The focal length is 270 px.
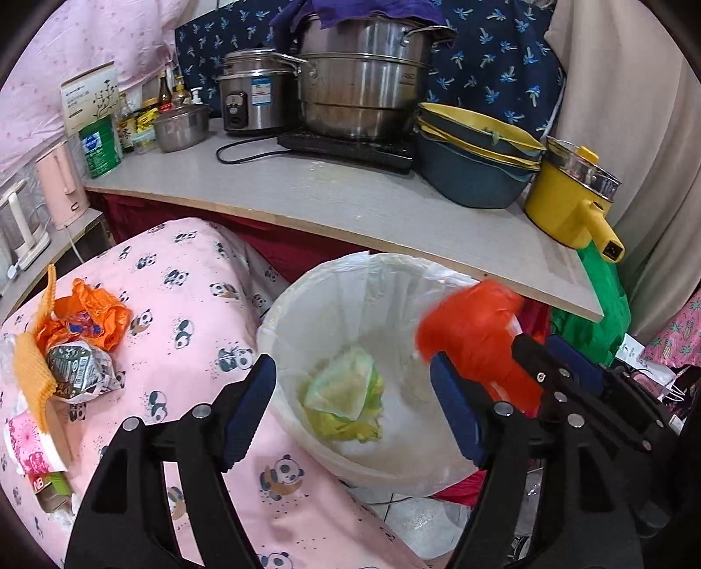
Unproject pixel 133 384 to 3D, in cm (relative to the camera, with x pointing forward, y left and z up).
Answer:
(18.8, 21.6, -9.9)

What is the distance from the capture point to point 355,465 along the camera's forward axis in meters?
0.156

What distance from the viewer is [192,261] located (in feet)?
0.988

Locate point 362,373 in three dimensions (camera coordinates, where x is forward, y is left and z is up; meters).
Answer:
(0.339, -0.014, -0.116)

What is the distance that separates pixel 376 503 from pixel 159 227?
3.124 ft

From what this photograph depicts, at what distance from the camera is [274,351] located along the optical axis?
223 mm

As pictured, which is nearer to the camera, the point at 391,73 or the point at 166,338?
the point at 166,338

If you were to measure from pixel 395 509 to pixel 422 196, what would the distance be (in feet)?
2.986

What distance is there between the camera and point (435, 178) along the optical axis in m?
0.426

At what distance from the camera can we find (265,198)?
0.372 meters

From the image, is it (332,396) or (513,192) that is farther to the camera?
(513,192)

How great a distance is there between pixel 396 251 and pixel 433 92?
26.32 inches

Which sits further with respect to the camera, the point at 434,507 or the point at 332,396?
the point at 434,507

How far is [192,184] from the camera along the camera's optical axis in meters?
0.414

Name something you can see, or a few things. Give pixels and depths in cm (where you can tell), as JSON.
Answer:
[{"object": "pink cup", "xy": [31, 447]}, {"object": "counter", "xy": [351, 197], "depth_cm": 39.0}, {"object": "crumpled foil packet", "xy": [75, 368]}, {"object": "yellow pot", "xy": [570, 206], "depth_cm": 32.7}, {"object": "pink panda cloth", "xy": [197, 307], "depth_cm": 25.5}, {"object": "white bag", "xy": [351, 272], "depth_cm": 31.3}]

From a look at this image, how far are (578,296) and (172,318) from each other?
20.33 inches

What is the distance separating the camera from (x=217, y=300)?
10.30 inches

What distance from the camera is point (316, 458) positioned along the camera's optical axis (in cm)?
16.1
